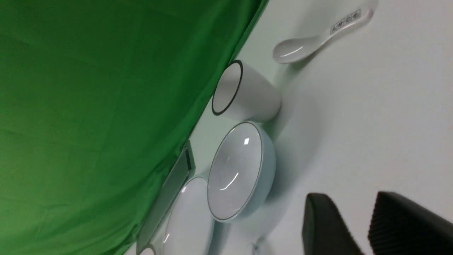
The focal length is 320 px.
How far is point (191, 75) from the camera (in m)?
0.65
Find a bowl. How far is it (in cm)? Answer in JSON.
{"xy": [237, 170], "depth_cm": 45.5}
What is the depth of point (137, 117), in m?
0.68
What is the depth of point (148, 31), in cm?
59.3
